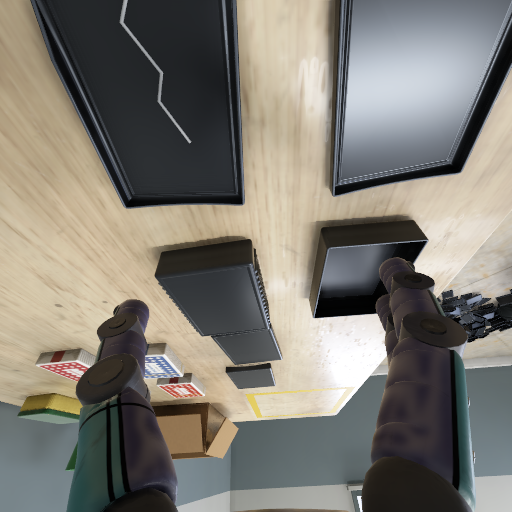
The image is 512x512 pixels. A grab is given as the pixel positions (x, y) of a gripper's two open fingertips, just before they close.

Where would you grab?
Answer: [[71, 131], [264, 128]]

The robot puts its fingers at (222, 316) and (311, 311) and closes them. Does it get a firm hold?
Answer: No

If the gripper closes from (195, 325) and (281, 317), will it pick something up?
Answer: No

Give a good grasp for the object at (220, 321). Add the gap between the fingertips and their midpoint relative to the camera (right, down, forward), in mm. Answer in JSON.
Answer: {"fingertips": [[154, 267], [268, 260]], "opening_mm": 86, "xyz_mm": [-33, 6, 182]}

